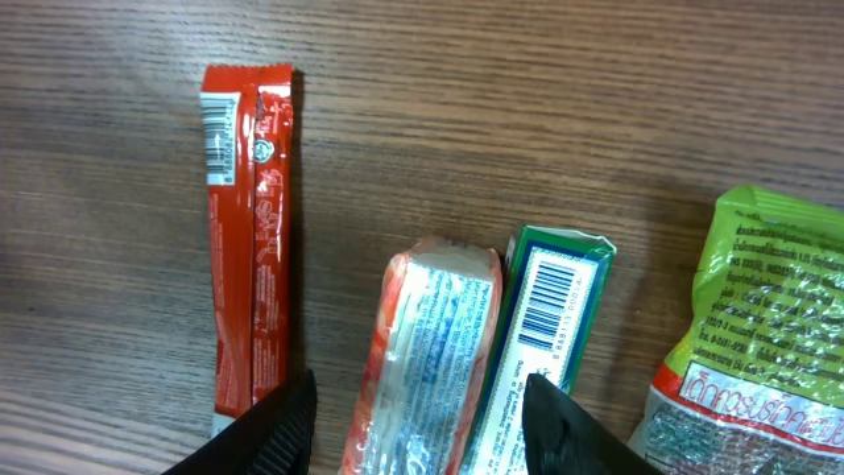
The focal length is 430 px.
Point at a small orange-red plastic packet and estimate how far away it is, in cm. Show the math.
Pixel: (244, 98)
Opposite edges: (209, 250), (287, 247)
Span in pixels = √((287 − 209)² + (250 − 247)²) = 78 px
True span ≈ 2.8 cm
Distance = focal length × true span / span in pixels = 430 × 2.8 / 78 = 15.4 cm
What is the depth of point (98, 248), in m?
0.165
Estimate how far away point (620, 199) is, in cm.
14.2
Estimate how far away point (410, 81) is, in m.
0.145
